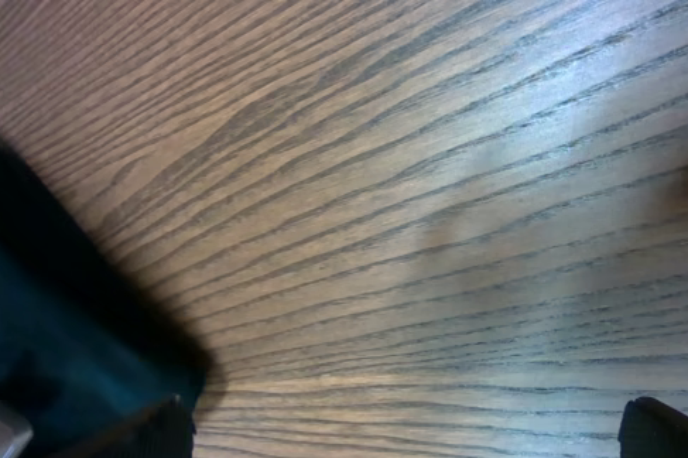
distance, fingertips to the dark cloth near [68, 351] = 22.6 cm
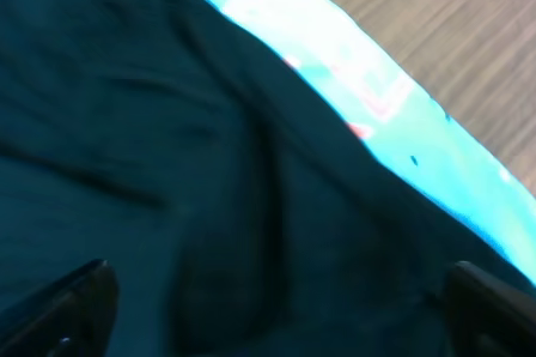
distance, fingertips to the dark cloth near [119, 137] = 14.8 cm
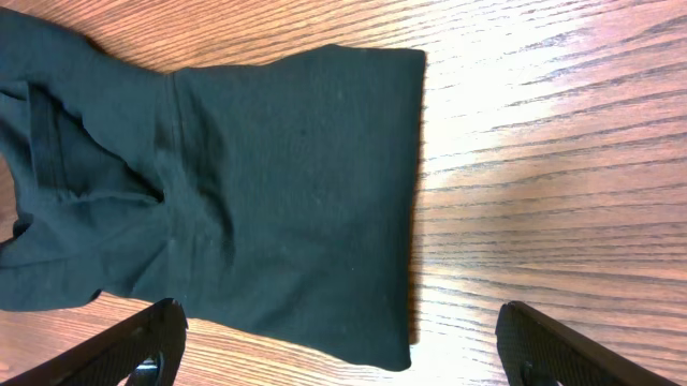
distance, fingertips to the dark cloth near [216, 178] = 19.2 cm
